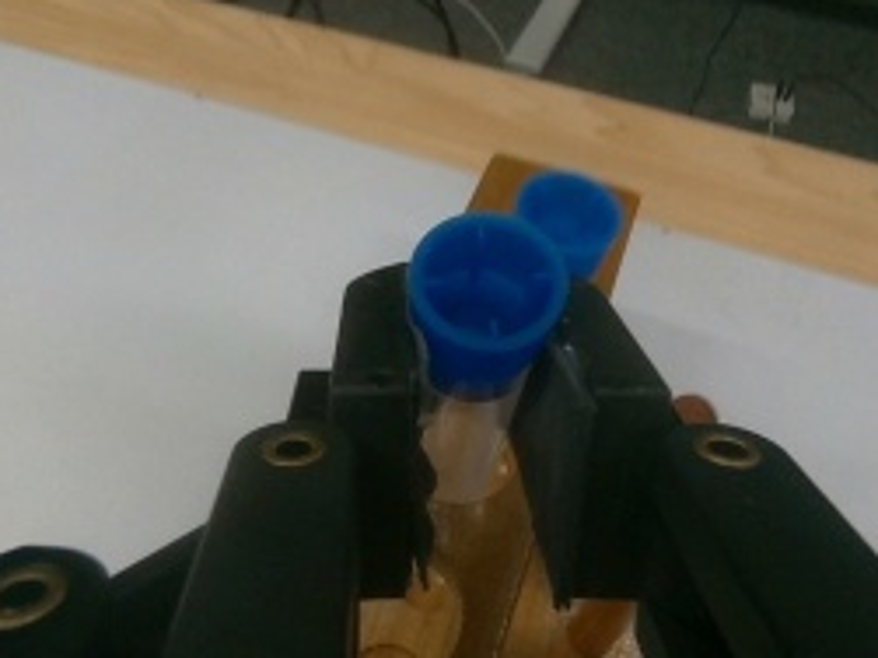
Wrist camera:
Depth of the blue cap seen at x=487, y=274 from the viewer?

8.9 cm or so.

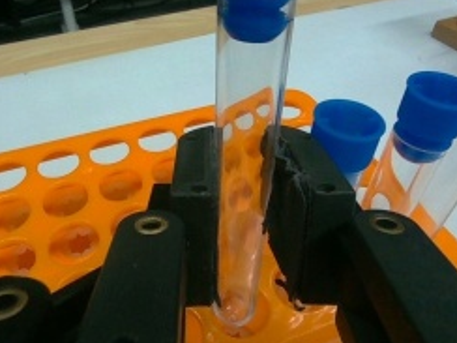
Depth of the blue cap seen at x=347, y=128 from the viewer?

7.9 cm or so.

